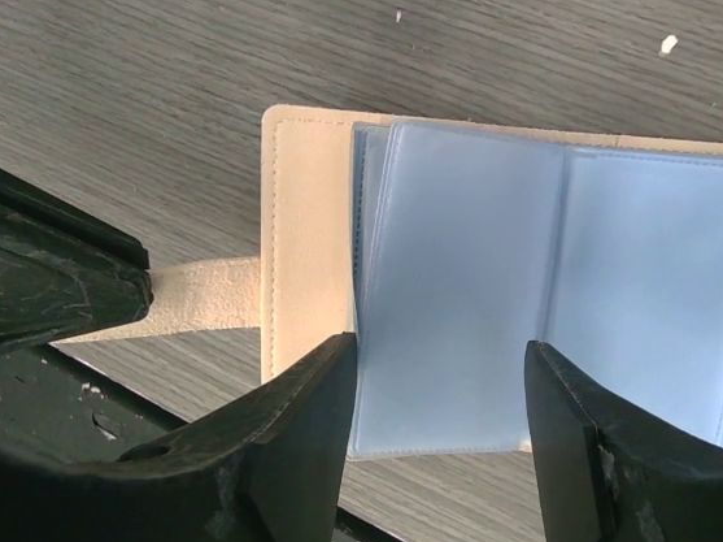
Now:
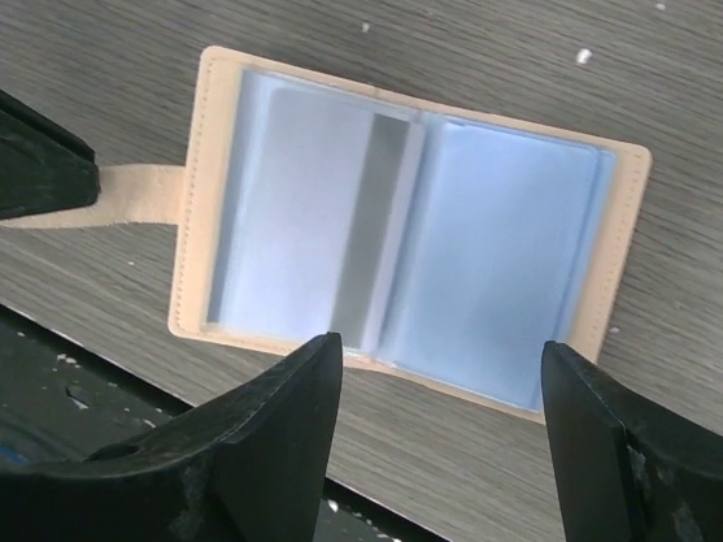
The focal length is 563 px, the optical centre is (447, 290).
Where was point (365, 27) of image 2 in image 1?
[397, 16]
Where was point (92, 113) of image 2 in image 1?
[98, 124]
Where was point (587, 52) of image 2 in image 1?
[673, 39]
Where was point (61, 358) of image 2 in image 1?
[86, 387]
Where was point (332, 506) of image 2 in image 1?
out of view
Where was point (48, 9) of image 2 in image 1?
[44, 7]
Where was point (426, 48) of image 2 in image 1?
[472, 40]
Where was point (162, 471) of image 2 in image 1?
on the gripper
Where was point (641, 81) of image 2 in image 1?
out of view
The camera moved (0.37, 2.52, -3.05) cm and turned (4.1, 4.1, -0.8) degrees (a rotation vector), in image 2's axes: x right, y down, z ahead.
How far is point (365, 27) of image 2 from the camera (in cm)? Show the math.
Match in image 1: (397, 16)
Lens distortion: small
With the camera's turn undone = (397, 16) rotated by (-4.1, -4.1, 0.8) degrees = (362, 61)
Parallax in y = 61 − 27 = 34 px
Pixels from centre = 61 − 290 = -229 px
Depth = (focal length × move down − pixels from centre × move ahead) / parallax = (563 × 2.52 − (-229) × (-3.05)) / 34 = (1418.76 − 698.45) / 34 = 720.31 / 34 = 21.2 cm
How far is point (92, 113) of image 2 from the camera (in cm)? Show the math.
Match in image 1: (98, 124)
Lens distortion: small
With the camera's turn undone = (98, 124) rotated by (-4.1, -4.1, 0.8) degrees = (49, 155)
Parallax in x = 49 − 92 = -43 px
Pixels from centre = 49 − 447 = -398 px
Depth = (focal length × move right − pixels from centre × move ahead) / parallax = (563 × 0.37 − (-398) × (-3.05)) / (-43) = (208.31 − 1213.9) / (-43) = -1005.59 / (-43) = 23.4 cm
